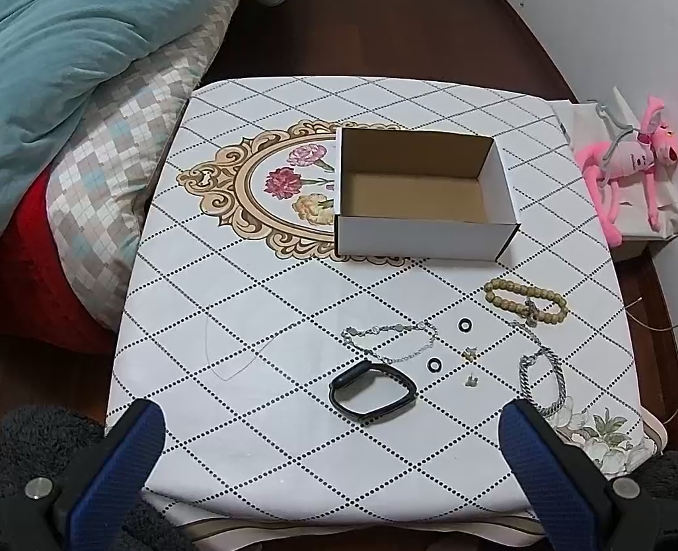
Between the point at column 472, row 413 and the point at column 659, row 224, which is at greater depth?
My answer is the point at column 659, row 224.

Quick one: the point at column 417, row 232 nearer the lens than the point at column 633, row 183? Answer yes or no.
yes

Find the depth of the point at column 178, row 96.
That's 0.549 m.

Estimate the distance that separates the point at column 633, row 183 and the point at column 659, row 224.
It's about 0.124 m.

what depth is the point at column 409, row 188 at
That's 0.457 m.

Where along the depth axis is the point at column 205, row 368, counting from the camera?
It's roughly 0.360 m from the lens.

